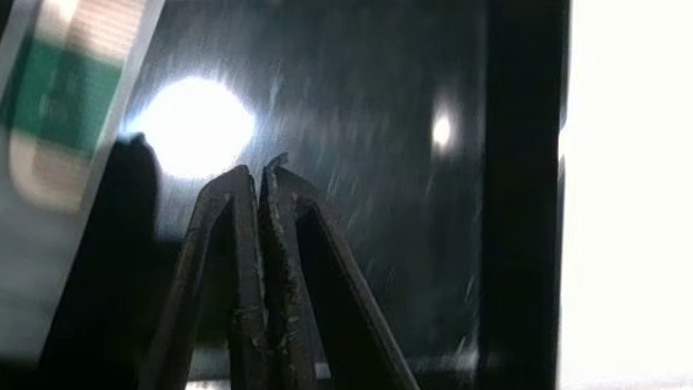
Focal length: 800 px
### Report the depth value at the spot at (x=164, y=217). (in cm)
Around 23.6 cm.

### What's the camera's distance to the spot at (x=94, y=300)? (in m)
Approximately 0.229 m.

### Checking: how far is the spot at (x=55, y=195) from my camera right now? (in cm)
About 22.4 cm from the camera.

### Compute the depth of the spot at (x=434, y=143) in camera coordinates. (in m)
Roughly 0.257 m.

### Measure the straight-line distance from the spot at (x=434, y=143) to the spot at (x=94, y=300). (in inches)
Approximately 4.6 in.

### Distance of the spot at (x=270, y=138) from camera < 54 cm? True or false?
true

